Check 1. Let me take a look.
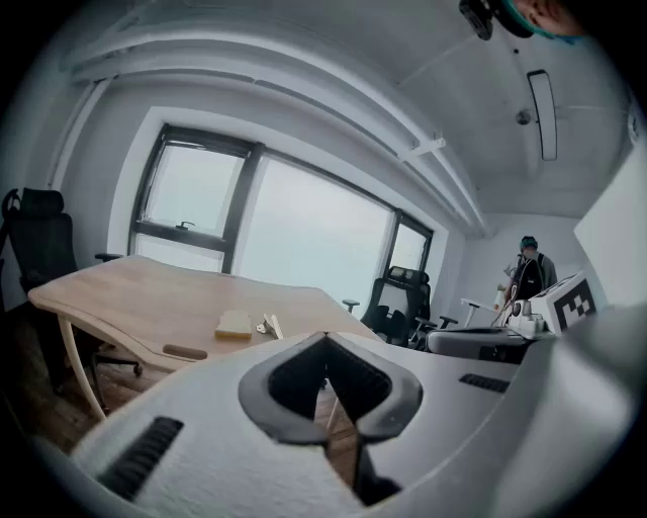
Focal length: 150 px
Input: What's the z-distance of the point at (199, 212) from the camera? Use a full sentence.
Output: Relative to the camera, the point at (199, 212) sits at a depth of 1.04 meters.
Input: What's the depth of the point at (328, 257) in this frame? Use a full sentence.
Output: By my estimate, the point at (328, 257) is 1.56 meters from the camera.
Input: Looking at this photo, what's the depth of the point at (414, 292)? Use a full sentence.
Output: The point at (414, 292) has a depth from the camera of 1.27 meters.
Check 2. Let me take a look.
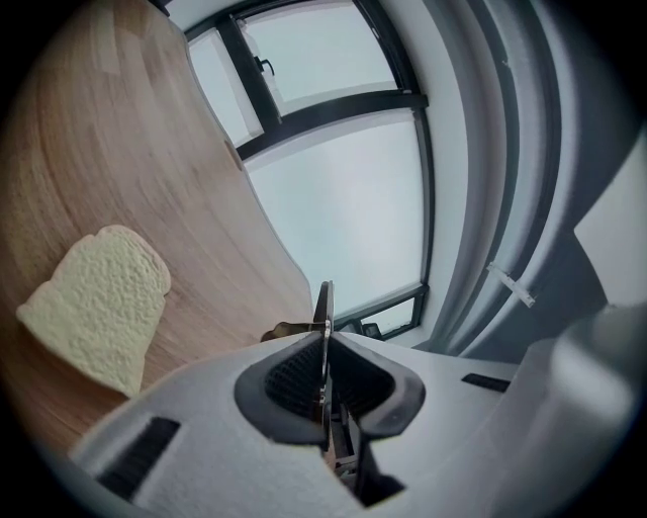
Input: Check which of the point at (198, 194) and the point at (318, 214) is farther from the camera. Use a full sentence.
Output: Between the point at (198, 194) and the point at (318, 214), the more distant from the lens is the point at (318, 214).
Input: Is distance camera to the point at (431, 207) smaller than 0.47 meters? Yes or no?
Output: No
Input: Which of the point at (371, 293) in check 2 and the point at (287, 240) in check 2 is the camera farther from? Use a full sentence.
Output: From the camera's viewpoint, the farther of the point at (371, 293) in check 2 and the point at (287, 240) in check 2 is the point at (371, 293) in check 2.
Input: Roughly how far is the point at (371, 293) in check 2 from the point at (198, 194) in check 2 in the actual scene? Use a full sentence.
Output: The estimated distance from the point at (198, 194) in check 2 to the point at (371, 293) in check 2 is 1.54 meters.
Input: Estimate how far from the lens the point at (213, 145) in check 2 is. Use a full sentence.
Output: The distance from the camera to the point at (213, 145) in check 2 is 0.31 meters.
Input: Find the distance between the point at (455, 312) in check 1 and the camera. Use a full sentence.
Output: By my estimate, the point at (455, 312) in check 1 is 2.24 meters from the camera.
